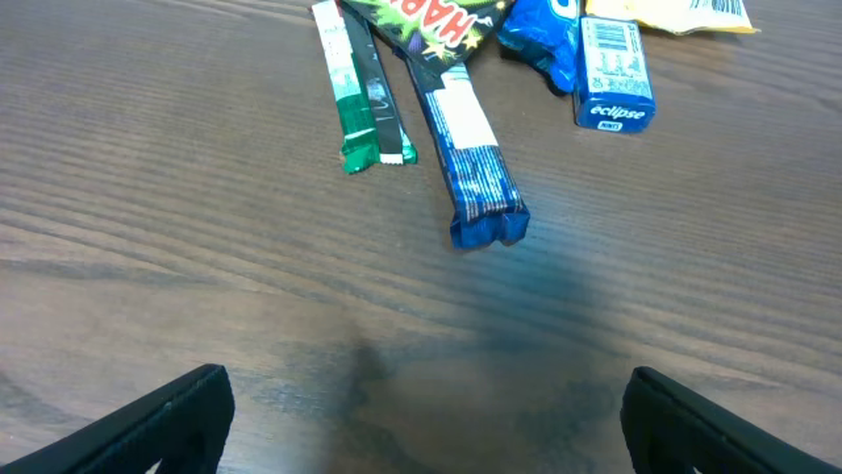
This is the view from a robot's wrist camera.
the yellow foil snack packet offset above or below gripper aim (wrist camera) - Up by 7.9cm.
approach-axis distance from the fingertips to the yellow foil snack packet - 24.1cm.
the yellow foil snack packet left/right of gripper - Right.
